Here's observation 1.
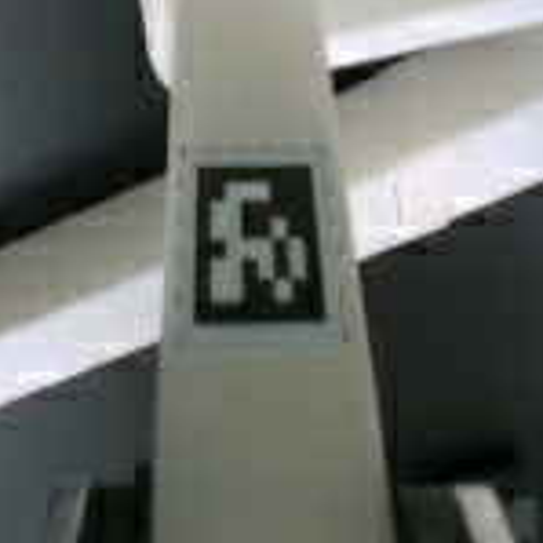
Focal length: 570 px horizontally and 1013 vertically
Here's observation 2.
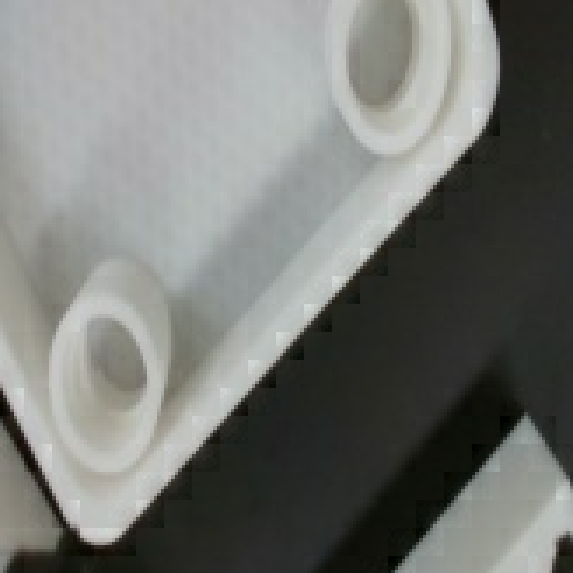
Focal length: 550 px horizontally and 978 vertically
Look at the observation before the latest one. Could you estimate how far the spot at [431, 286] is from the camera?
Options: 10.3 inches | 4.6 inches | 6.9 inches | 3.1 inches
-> 10.3 inches
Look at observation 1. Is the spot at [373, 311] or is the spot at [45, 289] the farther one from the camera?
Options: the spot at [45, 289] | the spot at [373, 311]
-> the spot at [373, 311]
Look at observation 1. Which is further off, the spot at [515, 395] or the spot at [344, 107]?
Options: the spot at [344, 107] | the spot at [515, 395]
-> the spot at [515, 395]
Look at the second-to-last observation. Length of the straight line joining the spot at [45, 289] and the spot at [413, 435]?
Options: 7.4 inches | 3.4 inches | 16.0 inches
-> 7.4 inches
